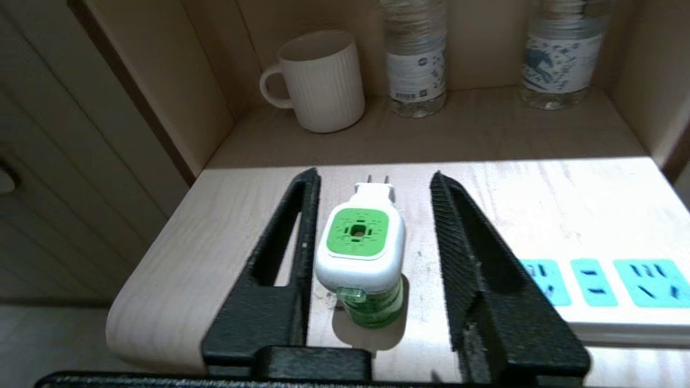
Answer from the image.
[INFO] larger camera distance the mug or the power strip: mug
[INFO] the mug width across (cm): 12.6
